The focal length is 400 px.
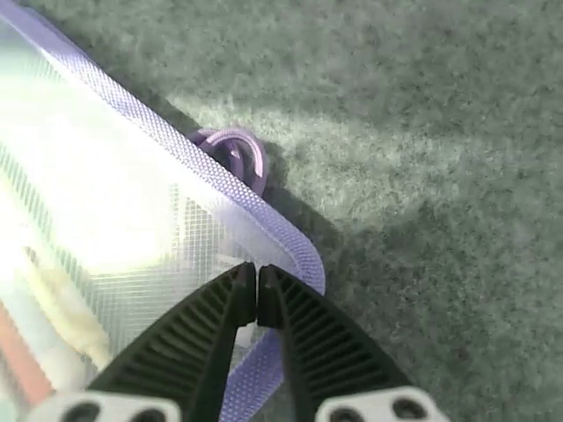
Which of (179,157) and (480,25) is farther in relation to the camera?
(480,25)

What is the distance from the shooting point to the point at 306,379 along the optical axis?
83mm

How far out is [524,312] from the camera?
0.464ft

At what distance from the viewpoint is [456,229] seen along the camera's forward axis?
14.9 centimetres

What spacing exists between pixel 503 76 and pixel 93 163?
0.16 metres

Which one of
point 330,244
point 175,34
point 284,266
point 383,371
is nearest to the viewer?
point 383,371

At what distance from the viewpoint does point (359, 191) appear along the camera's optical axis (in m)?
0.15

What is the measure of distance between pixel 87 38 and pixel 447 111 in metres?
0.16

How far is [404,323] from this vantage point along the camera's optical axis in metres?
0.14

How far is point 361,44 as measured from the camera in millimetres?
169

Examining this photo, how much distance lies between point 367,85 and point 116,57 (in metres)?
0.11

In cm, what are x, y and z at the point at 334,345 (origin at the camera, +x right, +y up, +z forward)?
(1.0, -3.1, 9.3)

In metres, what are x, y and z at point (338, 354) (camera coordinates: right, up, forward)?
(0.011, -0.033, 0.090)

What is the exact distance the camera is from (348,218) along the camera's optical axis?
152 mm

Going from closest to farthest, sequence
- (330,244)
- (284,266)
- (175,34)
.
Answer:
(284,266)
(330,244)
(175,34)

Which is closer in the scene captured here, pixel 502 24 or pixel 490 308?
pixel 490 308

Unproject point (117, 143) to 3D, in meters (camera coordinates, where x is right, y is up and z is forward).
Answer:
(-0.063, 0.025, 0.146)

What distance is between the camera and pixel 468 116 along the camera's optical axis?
0.16 m

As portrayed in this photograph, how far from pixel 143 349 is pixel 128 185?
7.4cm

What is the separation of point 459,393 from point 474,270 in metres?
0.04

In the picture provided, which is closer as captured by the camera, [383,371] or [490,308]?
[383,371]

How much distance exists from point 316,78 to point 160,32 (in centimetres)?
7.3

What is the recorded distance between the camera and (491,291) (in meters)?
0.14
